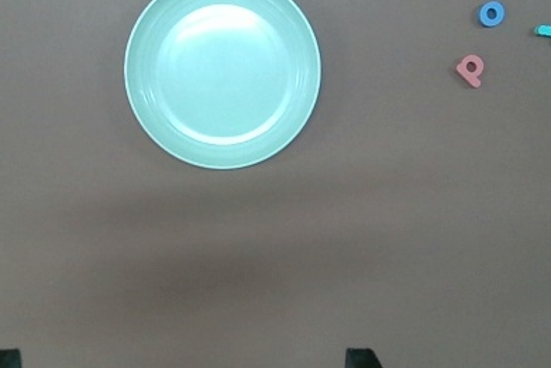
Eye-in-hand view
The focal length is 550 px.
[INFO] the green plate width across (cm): 20
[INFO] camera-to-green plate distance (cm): 57
